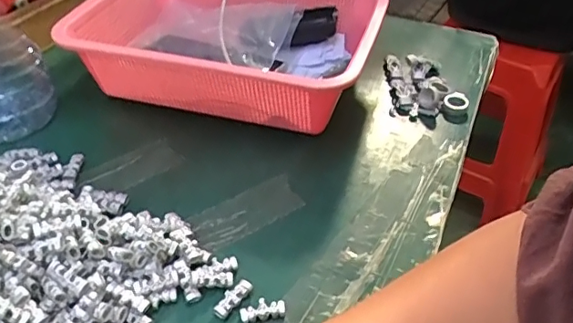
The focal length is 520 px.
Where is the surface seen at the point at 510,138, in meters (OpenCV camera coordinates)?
(0.589, -0.061, 1.341)

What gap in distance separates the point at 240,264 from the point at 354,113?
230mm

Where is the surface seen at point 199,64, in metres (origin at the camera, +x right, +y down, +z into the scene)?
(-0.076, -0.084, 0.456)

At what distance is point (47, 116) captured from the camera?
0.53m

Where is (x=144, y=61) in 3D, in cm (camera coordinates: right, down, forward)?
(-12.8, -9.0, 47.8)

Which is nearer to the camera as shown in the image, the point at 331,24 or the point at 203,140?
the point at 203,140

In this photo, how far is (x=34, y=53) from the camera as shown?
501 mm

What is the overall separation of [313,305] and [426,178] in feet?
0.55

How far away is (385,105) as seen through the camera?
544mm

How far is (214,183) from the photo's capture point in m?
0.46

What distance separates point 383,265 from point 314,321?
70 millimetres

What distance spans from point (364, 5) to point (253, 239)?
29.6 centimetres

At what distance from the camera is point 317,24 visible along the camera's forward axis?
1.951 ft

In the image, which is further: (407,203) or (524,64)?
(524,64)

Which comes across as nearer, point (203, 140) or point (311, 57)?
point (203, 140)

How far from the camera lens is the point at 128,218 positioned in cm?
40.5

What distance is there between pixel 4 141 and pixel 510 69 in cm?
96.7

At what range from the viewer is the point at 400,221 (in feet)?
1.40

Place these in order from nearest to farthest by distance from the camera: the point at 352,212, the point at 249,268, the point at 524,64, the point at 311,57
the point at 249,268
the point at 352,212
the point at 311,57
the point at 524,64

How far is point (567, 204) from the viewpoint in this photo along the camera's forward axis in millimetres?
310

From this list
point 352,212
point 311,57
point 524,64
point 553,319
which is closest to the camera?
point 553,319

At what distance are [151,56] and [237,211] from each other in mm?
159

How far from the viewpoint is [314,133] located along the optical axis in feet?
1.64
